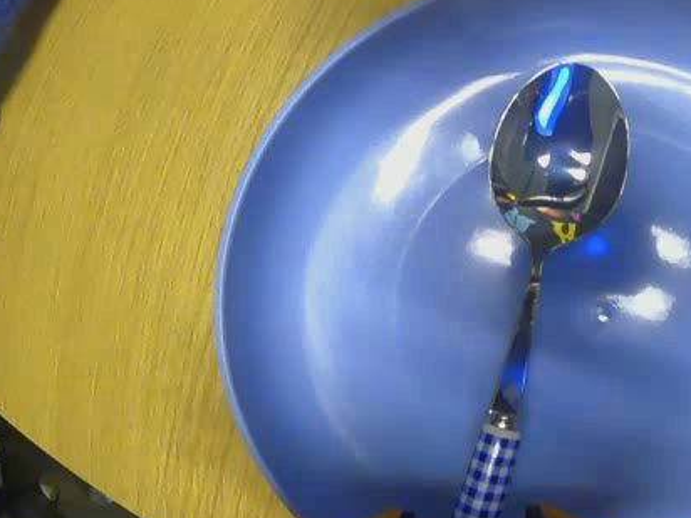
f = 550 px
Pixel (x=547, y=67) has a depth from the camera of 12.7 centimeters.
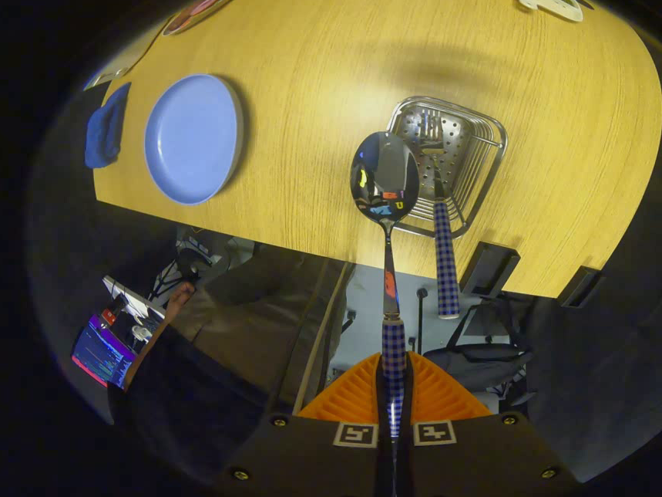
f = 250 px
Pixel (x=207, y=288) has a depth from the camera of 50.0 centimeters.
